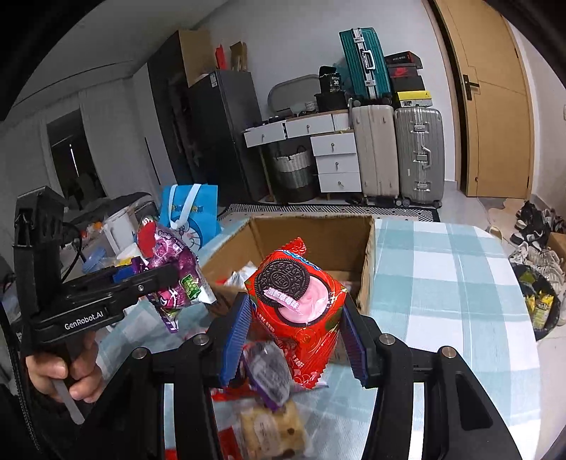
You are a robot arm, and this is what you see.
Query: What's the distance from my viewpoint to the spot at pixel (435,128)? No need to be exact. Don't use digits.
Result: One hundred nine centimetres
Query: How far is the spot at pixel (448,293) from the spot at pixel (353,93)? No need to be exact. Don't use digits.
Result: One hundred sixty-four centimetres
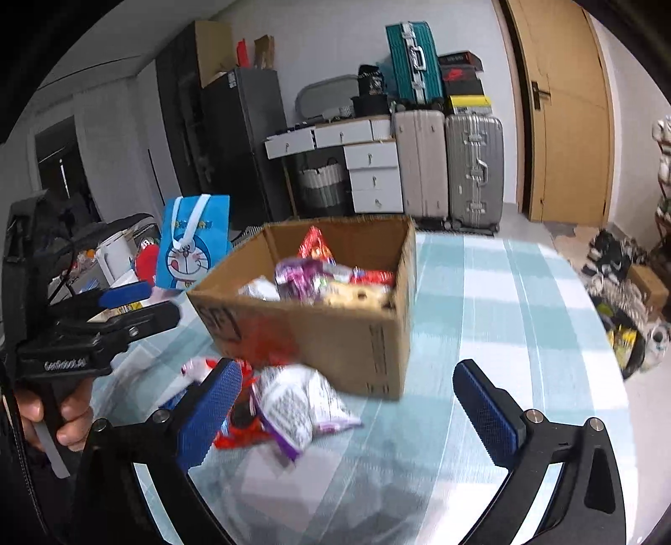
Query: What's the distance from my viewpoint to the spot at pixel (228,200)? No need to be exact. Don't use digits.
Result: Fifty-five centimetres
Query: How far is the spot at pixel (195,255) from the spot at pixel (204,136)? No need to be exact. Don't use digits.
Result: Two hundred seventeen centimetres
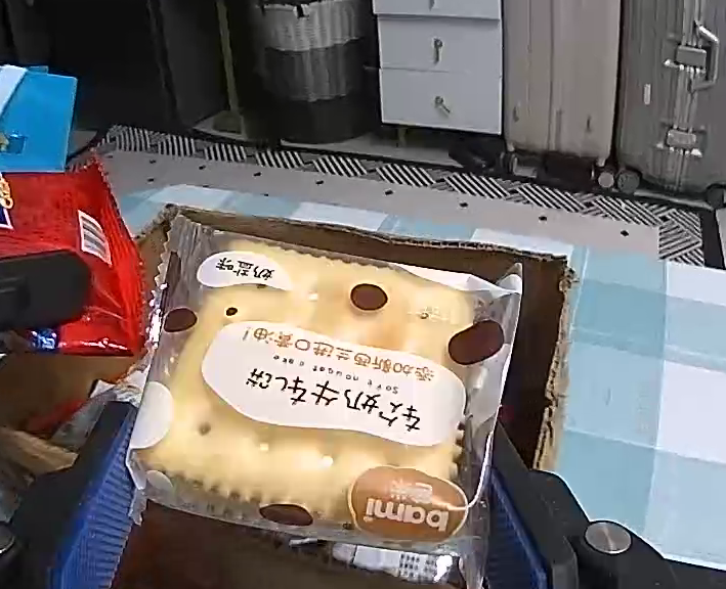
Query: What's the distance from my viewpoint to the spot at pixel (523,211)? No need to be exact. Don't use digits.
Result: One hundred fifty-two centimetres
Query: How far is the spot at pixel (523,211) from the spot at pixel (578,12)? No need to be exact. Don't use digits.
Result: Fifty-two centimetres
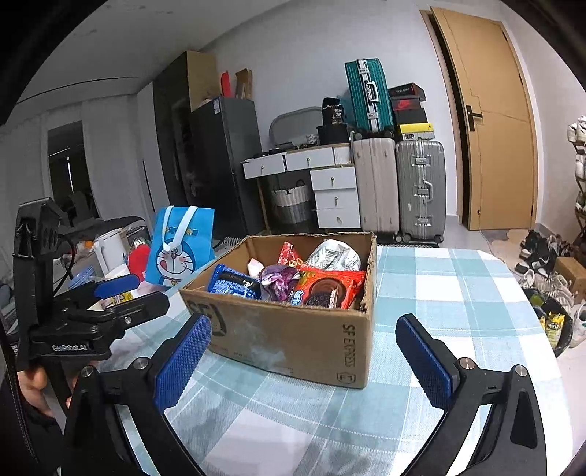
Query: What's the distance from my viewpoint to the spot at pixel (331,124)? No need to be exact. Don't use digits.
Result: One hundred fifty-two centimetres
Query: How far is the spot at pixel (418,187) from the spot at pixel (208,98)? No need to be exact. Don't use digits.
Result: Two hundred forty-one centimetres
